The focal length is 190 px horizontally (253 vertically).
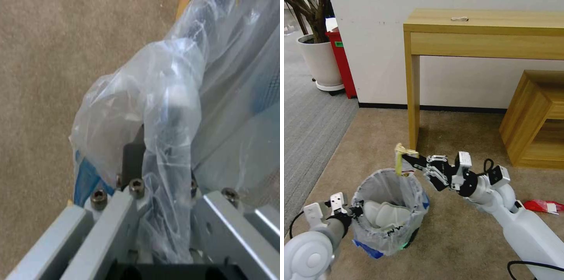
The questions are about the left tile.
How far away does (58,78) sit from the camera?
0.386m

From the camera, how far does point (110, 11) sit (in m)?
0.474

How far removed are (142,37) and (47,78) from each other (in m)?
0.247

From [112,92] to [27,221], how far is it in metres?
0.270

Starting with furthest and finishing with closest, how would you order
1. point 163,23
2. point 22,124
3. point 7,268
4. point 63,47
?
1. point 163,23
2. point 63,47
3. point 22,124
4. point 7,268

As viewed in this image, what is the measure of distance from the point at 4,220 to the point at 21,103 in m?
0.161

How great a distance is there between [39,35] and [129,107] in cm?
35.9

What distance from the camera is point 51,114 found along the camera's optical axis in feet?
1.195

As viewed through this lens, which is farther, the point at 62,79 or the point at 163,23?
the point at 163,23

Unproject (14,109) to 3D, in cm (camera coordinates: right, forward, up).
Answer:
(-23.3, 34.3, 4.2)

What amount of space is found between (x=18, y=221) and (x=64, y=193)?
0.078 metres

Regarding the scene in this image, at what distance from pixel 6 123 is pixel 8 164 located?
0.057 m

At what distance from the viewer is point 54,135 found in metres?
0.357

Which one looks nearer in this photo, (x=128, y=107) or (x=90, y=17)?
(x=128, y=107)

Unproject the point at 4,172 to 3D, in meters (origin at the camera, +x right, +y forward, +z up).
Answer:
(-0.231, 0.314, -0.042)

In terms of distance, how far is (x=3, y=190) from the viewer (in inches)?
12.08

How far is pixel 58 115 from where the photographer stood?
368mm

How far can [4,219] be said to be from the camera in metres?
0.298

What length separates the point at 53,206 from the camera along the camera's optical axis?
328mm

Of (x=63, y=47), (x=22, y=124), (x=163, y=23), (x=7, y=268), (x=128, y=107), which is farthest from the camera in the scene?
(x=163, y=23)

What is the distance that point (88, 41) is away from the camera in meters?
0.431

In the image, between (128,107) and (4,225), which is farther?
(4,225)

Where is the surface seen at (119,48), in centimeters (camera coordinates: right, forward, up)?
(-4.9, 45.6, 16.5)
